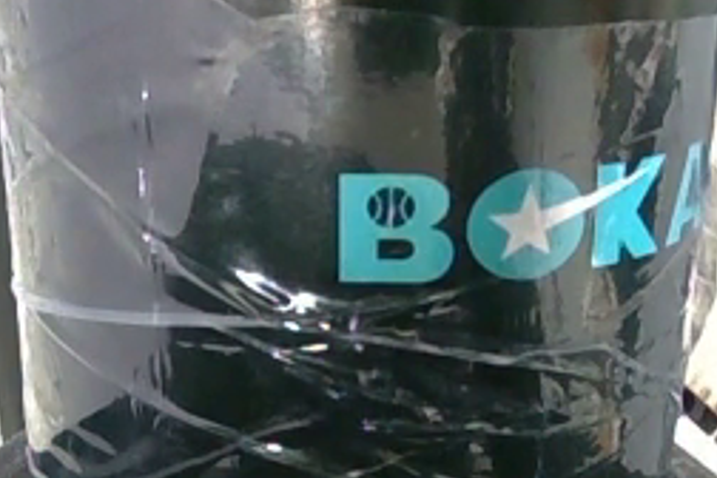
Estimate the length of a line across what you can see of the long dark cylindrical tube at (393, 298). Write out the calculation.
Physical span ≈ 5.4 cm
Endpoints: (24, 298), (684, 298)
Span in pixels = 684 − 24 = 660 px
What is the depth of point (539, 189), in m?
0.08
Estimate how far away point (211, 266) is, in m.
0.08
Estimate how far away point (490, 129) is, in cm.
7.4
